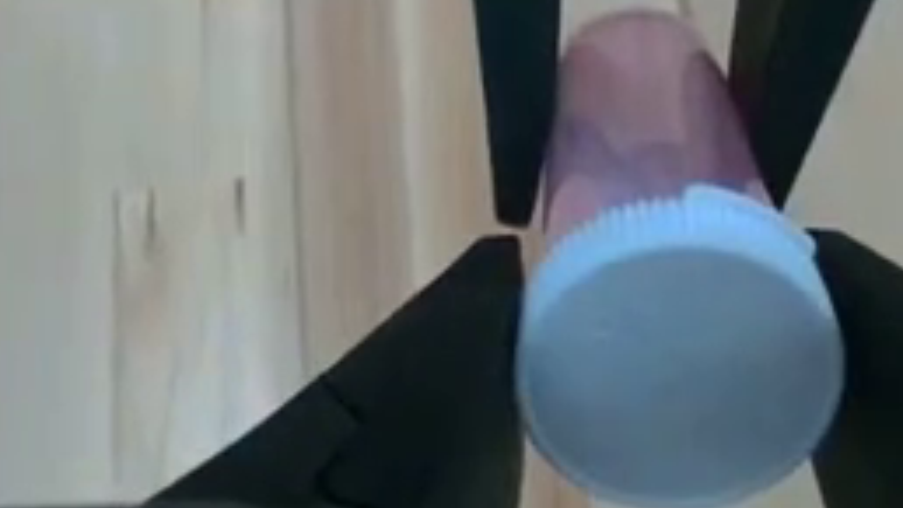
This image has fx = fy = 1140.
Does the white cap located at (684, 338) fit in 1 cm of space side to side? no
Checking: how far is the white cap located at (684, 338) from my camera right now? The camera is 9 cm from the white cap located at (684, 338).
